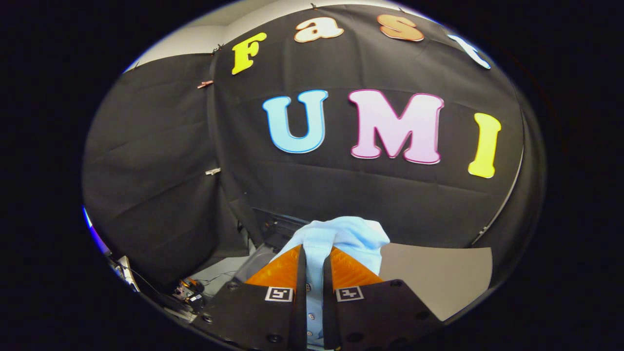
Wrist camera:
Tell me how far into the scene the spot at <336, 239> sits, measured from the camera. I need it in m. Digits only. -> 0.145
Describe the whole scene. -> A wide-angle view shows a black cloth backdrop decorated with colorful letters. In front of it, a gripper with orange fingers and black-and-white markers is at a piece of light blue fabric, with a pale surface beside it.
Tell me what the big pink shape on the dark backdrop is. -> It is a large letter M.
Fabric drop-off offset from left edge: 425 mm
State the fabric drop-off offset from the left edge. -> 425 mm
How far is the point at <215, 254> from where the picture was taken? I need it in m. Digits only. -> 1.149
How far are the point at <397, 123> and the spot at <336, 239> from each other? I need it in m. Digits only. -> 0.532
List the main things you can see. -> I can see colorful letters, a black cloth backdrop, light blue fabric, a gripper with orange fingers, square black-and-white markers and a pale surface.
